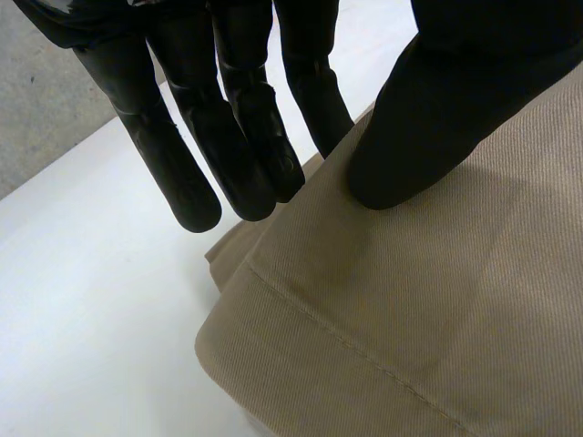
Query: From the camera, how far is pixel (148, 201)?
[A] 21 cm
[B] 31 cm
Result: B
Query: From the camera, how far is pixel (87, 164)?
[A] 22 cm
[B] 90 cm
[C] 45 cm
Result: C
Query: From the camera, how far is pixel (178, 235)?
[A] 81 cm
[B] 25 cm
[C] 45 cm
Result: B
